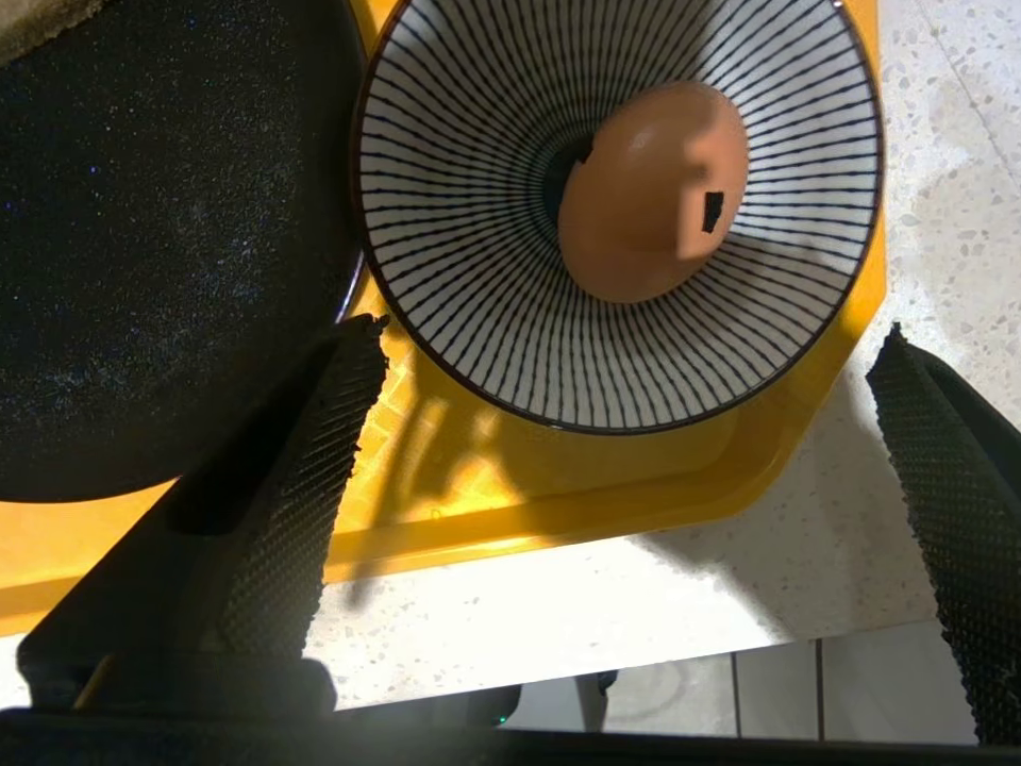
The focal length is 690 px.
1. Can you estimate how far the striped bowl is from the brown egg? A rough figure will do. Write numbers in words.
Two inches.
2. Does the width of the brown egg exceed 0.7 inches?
Yep.
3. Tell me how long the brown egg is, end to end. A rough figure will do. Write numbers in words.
Two inches.
